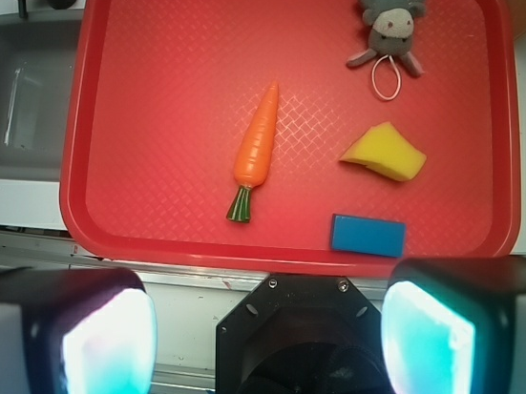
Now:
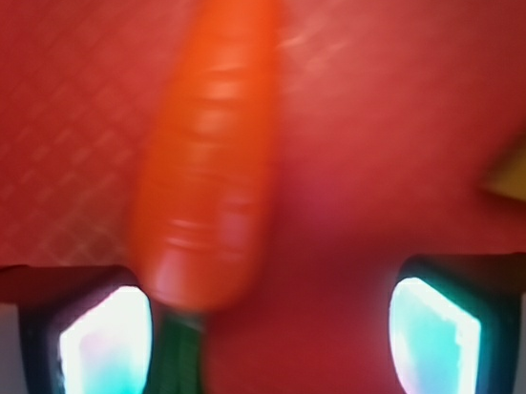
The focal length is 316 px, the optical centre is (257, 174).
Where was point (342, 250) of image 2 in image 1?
[287, 192]
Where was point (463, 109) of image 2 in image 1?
[327, 141]
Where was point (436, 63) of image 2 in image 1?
[316, 127]
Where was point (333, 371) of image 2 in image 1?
[288, 246]
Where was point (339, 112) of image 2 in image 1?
[283, 143]
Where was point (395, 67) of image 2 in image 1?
[301, 128]
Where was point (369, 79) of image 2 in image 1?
[293, 133]
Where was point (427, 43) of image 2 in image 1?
[312, 121]
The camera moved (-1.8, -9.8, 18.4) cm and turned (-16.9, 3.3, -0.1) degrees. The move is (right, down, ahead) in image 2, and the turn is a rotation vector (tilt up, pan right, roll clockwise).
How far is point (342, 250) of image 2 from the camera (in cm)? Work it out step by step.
Same point in image 1: (287, 192)
Lens distortion: small
Without the rotation = (287, 192) rotated by (16.9, -3.3, 0.1) degrees = (269, 97)
Shift in y = 97 − 250 = -153 px
Pixels from centre = 97 − 174 = -77 px
Depth = (focal length × move down − pixels from centre × move ahead) ÷ shift = (316 × (-9.8) − (-77) × 18.4) ÷ (-153) = (-3096.8 − (-1416.8)) ÷ (-153) = -1680 ÷ (-153) = 11.0 cm
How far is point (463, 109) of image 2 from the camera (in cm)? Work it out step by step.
Same point in image 1: (327, 141)
Lens distortion: too large to triangulate
Depth by eye ≈ 10.1 cm
